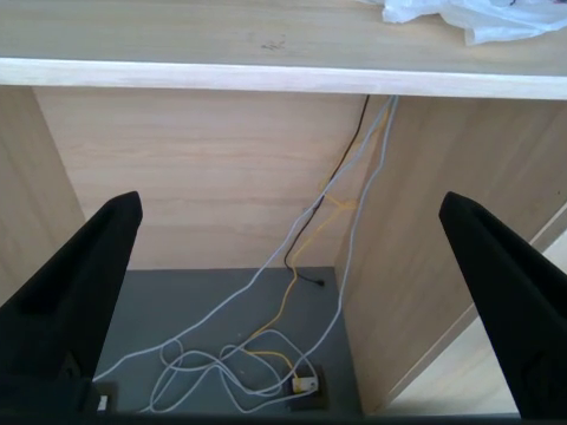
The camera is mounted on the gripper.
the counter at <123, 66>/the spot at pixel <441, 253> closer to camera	The counter at <123, 66>.
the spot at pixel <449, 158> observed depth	64 cm.
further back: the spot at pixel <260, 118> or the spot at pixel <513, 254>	The spot at pixel <260, 118>.
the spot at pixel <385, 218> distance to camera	88 cm.
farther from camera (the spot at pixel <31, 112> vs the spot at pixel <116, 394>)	The spot at pixel <116, 394>.
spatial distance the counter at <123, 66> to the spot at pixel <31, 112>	61 cm.
